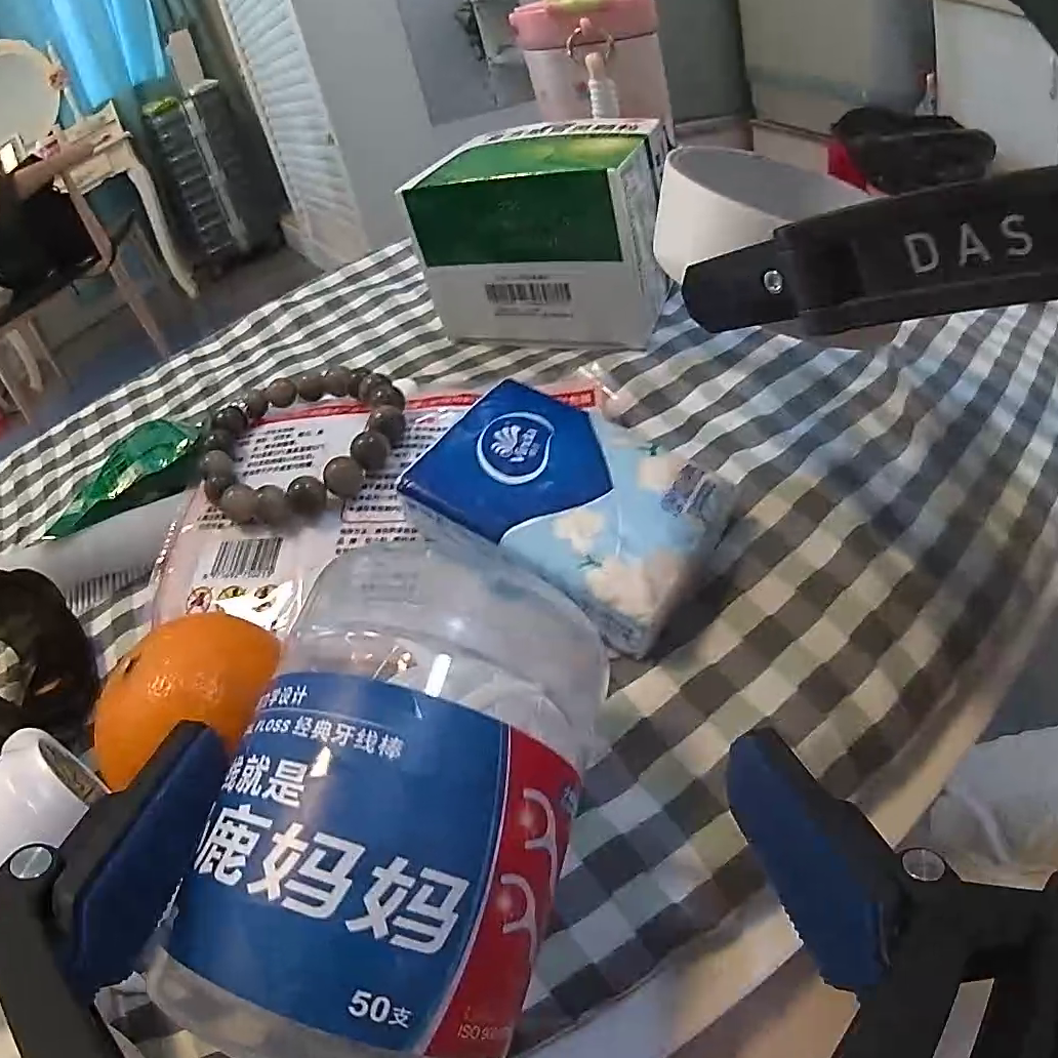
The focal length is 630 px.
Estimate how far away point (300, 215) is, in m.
1.768
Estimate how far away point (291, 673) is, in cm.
9.7
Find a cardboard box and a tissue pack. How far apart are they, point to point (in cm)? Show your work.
Cardboard box: at (530, 225), depth ≈ 20.9 cm
Tissue pack: at (610, 516), depth ≈ 14.6 cm
Difference in the image plane ≈ 11.2 cm
Depth difference = 20.9 − 14.6 = 6.3 cm
Total distance = √(difference in the image plane² + depth difference²) = √(11.2² + 6.3²) = 12.9 cm
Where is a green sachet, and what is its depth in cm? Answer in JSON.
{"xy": [149, 465], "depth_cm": 21.4}
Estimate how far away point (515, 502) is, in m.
0.150
